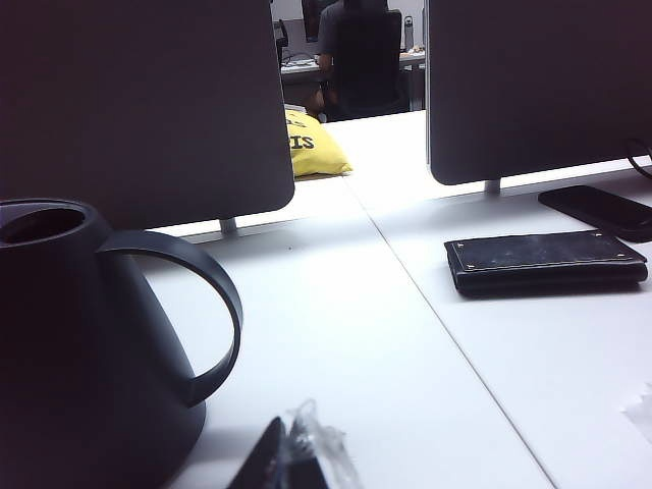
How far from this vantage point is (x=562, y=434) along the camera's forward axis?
0.301 m

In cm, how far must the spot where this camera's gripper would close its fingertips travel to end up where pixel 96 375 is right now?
21.2

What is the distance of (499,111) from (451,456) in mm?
507

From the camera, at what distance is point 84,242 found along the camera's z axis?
0.837 ft

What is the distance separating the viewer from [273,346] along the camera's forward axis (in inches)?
16.43

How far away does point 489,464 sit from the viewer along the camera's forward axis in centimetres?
28.7

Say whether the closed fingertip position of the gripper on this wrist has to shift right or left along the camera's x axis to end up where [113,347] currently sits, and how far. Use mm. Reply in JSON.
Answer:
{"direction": "left", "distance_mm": 117}

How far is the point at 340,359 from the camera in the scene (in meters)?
0.392

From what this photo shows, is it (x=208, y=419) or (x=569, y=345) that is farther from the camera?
(x=569, y=345)

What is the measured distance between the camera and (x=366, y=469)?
0.292 metres

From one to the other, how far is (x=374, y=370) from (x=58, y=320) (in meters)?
0.229

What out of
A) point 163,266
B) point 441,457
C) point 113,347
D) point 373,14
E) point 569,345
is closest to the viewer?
point 113,347

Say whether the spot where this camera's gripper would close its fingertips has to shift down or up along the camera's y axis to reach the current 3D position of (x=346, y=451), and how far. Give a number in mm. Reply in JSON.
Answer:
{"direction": "down", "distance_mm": 100}

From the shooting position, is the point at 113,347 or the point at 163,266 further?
the point at 163,266

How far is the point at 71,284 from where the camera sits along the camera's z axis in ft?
0.819

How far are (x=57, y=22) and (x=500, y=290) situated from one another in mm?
562

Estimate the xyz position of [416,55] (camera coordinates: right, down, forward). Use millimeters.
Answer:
(682, -1519, 3764)

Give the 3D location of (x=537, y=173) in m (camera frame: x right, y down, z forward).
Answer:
(0.343, -0.116, 0.777)

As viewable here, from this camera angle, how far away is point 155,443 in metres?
0.294

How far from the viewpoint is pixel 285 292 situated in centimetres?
50.1

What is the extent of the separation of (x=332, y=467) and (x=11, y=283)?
0.696 feet

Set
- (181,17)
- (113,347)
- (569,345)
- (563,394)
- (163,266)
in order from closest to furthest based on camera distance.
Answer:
(113,347) < (563,394) < (569,345) < (181,17) < (163,266)

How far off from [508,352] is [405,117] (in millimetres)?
1074

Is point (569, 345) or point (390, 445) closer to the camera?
point (390, 445)

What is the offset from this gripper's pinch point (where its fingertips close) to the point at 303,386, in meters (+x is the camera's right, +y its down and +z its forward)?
(-0.014, 0.076, 0.270)

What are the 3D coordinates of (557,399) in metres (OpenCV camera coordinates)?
(0.159, 0.111, 0.328)

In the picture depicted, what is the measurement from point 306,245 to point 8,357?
1.298 ft
